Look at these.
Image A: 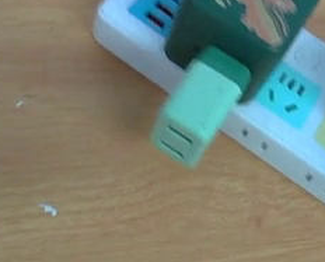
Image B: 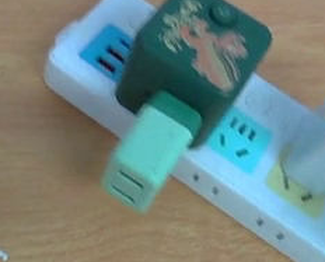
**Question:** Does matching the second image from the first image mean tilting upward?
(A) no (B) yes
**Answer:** B

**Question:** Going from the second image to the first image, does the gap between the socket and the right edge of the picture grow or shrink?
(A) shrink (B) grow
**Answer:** A

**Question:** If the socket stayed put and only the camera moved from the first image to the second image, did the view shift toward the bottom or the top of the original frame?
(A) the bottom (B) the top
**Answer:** B

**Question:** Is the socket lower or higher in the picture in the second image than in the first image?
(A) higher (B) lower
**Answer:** B

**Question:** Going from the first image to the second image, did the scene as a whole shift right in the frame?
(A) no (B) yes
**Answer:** A

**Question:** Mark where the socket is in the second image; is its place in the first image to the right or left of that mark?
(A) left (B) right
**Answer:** B

